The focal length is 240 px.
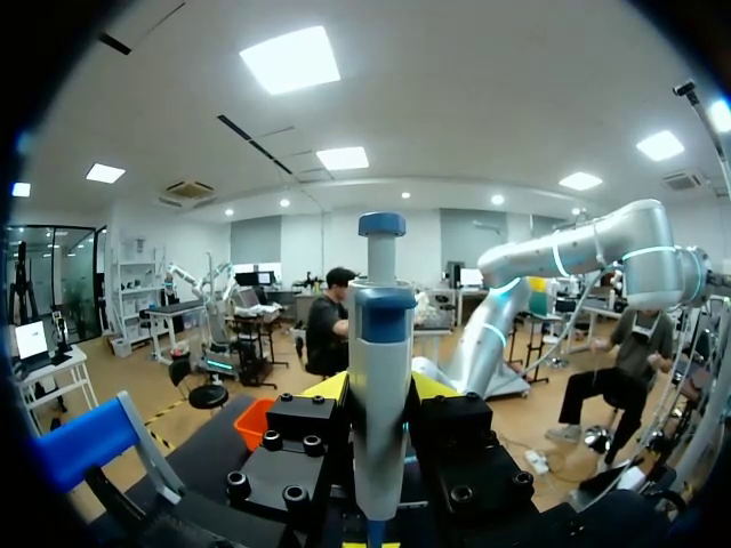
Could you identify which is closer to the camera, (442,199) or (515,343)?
(515,343)

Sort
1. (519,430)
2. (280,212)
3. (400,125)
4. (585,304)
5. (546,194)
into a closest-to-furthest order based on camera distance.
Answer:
(519,430) → (400,125) → (585,304) → (546,194) → (280,212)

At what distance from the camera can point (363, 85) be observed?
1.417 metres

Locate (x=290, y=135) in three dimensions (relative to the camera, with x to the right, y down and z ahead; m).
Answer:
(-0.923, -1.604, 2.102)

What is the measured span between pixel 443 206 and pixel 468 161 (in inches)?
84.36

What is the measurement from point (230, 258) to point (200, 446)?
19.478 feet

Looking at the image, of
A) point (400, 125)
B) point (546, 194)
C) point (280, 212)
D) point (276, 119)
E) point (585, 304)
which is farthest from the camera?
point (280, 212)

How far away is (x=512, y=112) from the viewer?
1546mm

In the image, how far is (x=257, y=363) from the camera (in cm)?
251.4

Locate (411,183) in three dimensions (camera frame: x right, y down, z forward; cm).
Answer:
(55.3, -165.5, 364.3)

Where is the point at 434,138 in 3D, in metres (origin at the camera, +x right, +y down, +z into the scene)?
(0.638, -1.644, 2.298)

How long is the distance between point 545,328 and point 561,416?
313.5 cm

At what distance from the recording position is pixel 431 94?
1.511 metres

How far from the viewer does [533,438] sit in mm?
1209

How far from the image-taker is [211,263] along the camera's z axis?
8.470ft

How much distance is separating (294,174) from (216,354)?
2.697 m

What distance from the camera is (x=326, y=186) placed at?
367.4 centimetres

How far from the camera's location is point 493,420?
1551 millimetres

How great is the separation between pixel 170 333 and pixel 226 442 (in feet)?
8.924

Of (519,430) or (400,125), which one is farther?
(400,125)

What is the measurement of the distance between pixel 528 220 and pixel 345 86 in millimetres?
5449

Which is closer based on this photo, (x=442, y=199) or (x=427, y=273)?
(x=442, y=199)

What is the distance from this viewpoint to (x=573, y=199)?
3.341 m
